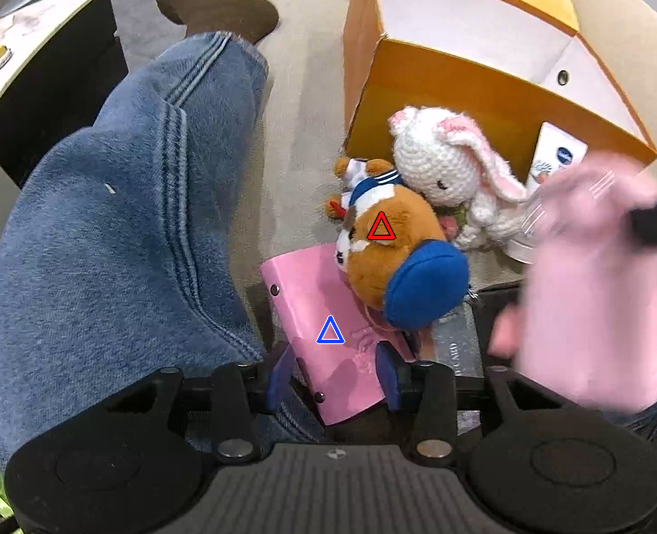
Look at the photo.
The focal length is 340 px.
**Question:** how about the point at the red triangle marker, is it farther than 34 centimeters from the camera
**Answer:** no

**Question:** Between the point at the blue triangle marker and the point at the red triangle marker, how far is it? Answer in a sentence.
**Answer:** The estimated distance from the point at the blue triangle marker to the point at the red triangle marker is 6.7 centimeters.

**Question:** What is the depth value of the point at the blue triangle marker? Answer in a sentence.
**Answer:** Looking through the camera, the point at the blue triangle marker is about 19.0 centimeters away.

